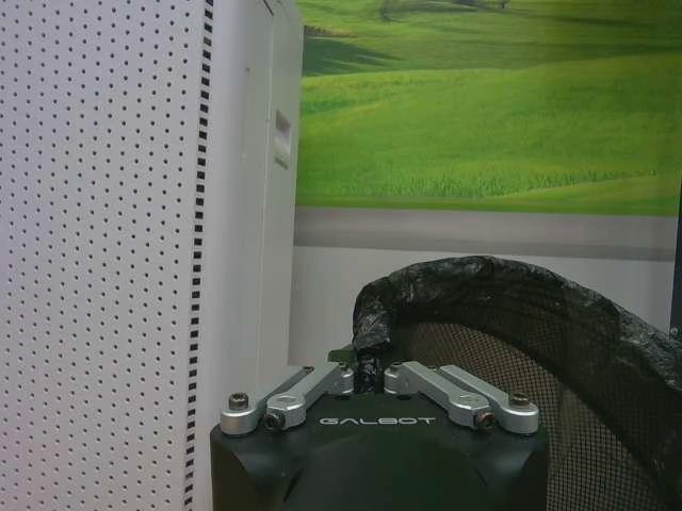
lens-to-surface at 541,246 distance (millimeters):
814
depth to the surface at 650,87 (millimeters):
774
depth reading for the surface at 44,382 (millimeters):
459
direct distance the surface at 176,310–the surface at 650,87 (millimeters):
901
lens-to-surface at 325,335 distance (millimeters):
896
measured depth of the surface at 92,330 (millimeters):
448
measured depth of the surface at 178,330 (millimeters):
433
